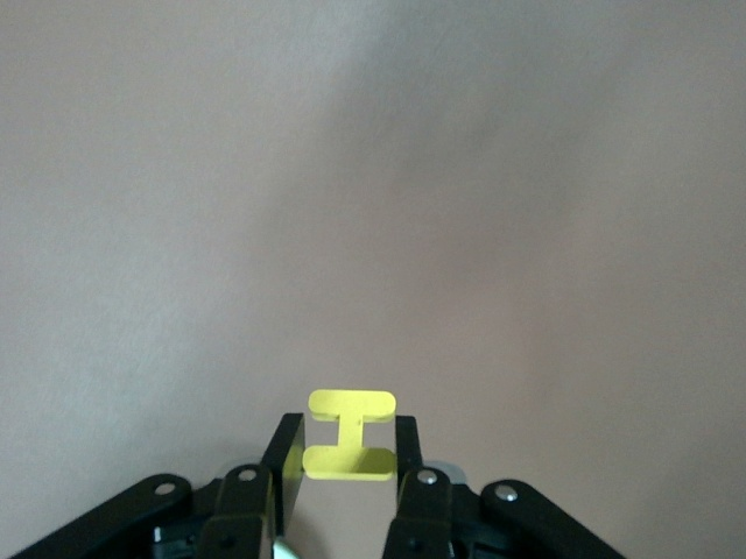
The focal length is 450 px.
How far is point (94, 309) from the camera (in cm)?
29.2
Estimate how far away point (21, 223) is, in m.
0.27
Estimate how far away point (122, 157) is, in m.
0.27
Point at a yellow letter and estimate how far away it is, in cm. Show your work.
Pixel: (351, 403)
Edge pixels: (349, 390), (349, 480)
Size in pixels = 480 - 390 = 90 px
Real size ≈ 2.9 cm
Distance = focal length * real size / size in pixels = 450 * 2.9 / 90 = 14.5 cm
